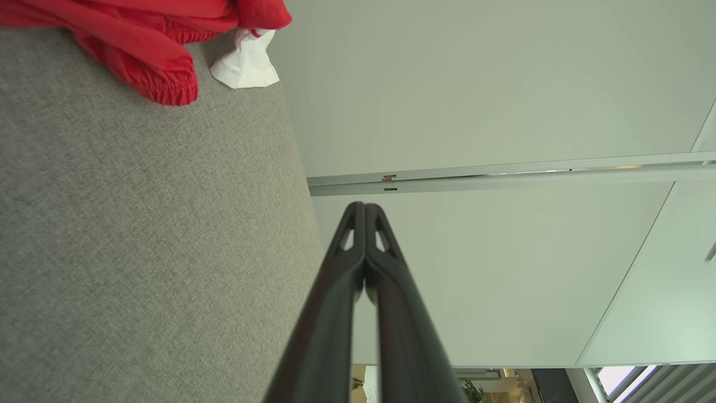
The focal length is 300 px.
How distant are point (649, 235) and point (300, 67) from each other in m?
0.977

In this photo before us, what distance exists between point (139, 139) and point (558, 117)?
725mm

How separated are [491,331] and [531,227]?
485mm

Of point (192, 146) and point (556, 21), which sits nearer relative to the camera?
point (192, 146)

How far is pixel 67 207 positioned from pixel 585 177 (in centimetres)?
89.6

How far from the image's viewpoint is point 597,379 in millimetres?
2604

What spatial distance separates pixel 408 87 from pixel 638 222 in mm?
703

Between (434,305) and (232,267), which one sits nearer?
(232,267)

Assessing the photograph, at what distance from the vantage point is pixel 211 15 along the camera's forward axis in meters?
0.152

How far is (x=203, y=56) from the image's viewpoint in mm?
202

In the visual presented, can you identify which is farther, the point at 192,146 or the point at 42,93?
the point at 192,146

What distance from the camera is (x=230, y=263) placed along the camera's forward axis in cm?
22.5

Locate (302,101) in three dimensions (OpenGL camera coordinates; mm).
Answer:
(-123, 221, -653)

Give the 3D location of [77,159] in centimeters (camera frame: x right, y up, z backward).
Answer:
(-11.8, 1.8, -11.9)

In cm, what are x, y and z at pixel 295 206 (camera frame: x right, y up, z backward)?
(-7.9, -0.6, -37.9)

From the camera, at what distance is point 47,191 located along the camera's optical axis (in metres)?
0.108

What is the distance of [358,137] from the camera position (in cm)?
70.1

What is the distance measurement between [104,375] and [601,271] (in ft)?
3.634

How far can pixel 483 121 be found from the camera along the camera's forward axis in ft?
2.111

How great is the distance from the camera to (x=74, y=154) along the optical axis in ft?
0.387

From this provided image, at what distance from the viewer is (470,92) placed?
60.3 centimetres

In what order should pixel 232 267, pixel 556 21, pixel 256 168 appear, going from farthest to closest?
pixel 556 21, pixel 256 168, pixel 232 267

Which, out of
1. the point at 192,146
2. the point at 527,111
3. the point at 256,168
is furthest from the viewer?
the point at 527,111
